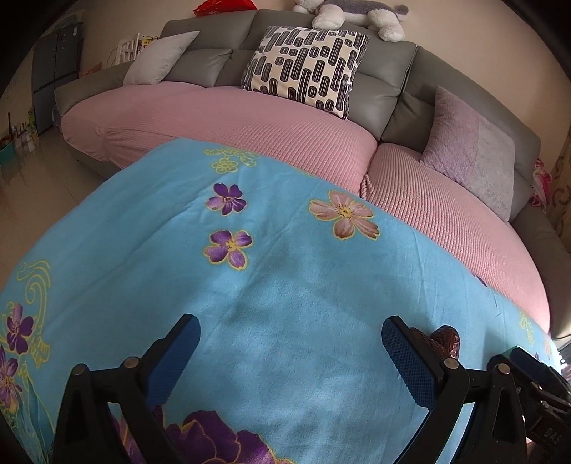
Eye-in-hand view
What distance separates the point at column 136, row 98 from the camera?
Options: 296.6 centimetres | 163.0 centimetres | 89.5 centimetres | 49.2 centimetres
49.2 centimetres

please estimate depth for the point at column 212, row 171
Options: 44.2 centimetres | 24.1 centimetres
24.1 centimetres

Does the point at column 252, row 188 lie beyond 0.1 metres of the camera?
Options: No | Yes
Yes

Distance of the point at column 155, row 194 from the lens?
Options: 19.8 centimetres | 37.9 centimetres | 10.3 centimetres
19.8 centimetres

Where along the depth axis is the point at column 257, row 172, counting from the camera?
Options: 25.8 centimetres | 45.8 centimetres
25.8 centimetres

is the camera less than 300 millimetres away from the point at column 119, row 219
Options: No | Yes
Yes

